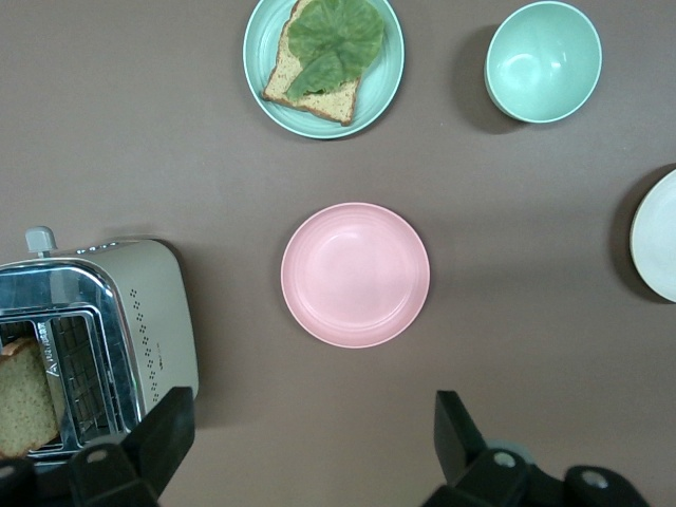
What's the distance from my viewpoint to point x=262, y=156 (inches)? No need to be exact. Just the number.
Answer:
21
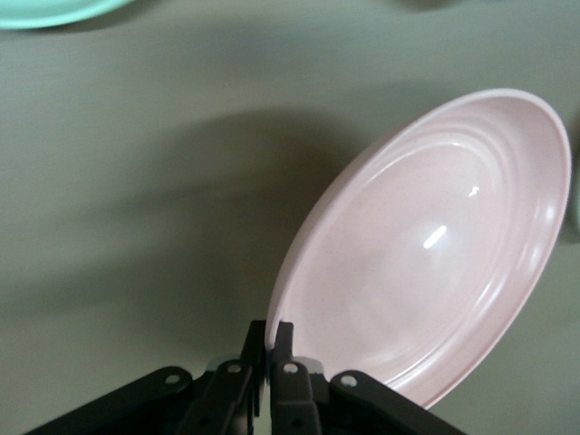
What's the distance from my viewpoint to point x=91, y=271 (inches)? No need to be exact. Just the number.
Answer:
9
